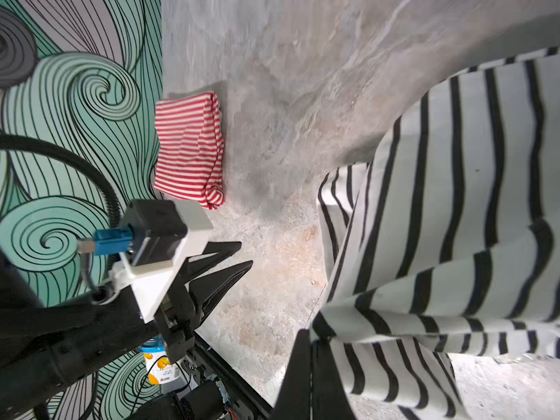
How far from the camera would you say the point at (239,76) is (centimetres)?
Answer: 36.5
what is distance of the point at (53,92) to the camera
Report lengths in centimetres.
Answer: 49.0
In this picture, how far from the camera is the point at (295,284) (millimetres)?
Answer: 320
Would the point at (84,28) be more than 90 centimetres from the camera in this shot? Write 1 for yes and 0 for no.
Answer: 0
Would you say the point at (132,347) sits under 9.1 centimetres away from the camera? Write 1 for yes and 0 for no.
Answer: 0
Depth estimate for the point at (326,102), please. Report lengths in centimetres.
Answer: 26.3
